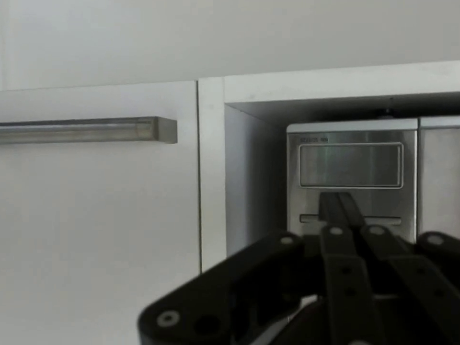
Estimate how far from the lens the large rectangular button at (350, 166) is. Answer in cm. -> That's 24.0 centimetres.
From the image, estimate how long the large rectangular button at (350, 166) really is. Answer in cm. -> around 6.9 centimetres
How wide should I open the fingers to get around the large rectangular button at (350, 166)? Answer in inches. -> Roughly 1.2 inches.
